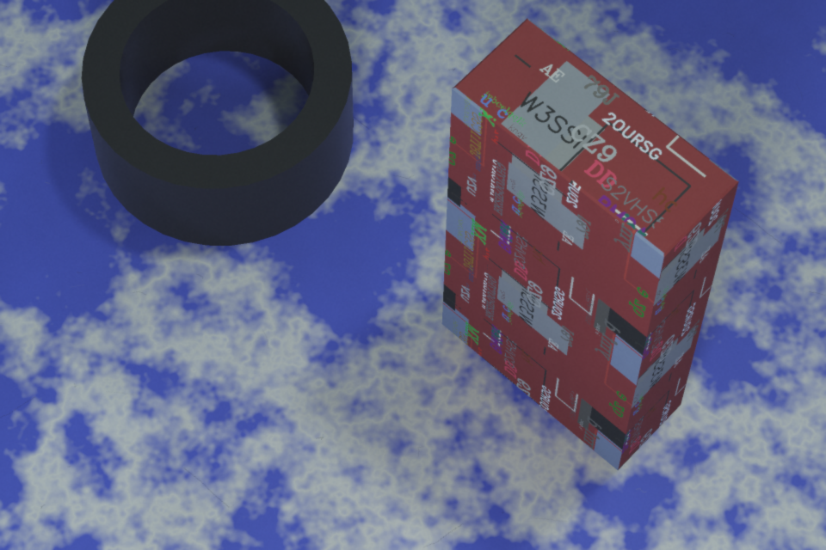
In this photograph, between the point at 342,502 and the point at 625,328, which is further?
the point at 342,502

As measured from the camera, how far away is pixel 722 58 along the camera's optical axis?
40.92 inches

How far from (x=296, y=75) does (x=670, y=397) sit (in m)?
0.211

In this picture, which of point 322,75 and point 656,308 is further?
point 322,75

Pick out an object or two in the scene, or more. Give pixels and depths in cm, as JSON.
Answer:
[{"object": "box", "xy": [578, 241], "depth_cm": 83.3}]

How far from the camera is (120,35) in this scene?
98.6 cm

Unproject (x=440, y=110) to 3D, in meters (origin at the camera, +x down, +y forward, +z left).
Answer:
(-0.067, 1.027, -0.011)

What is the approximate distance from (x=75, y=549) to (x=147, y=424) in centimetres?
5.6

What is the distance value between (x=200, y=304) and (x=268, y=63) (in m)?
0.113

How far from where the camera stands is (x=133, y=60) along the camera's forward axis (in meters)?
1.002

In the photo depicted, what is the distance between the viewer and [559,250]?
850 mm

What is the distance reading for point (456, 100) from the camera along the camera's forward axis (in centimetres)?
82.6

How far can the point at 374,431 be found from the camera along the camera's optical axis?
96.4cm

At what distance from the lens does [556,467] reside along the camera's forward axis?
37.72 inches

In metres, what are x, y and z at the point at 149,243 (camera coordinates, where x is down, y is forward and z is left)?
(-0.013, 0.999, 0.105)

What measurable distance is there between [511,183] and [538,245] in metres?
0.031

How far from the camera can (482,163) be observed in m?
0.846

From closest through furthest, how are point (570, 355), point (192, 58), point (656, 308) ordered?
point (656, 308)
point (570, 355)
point (192, 58)
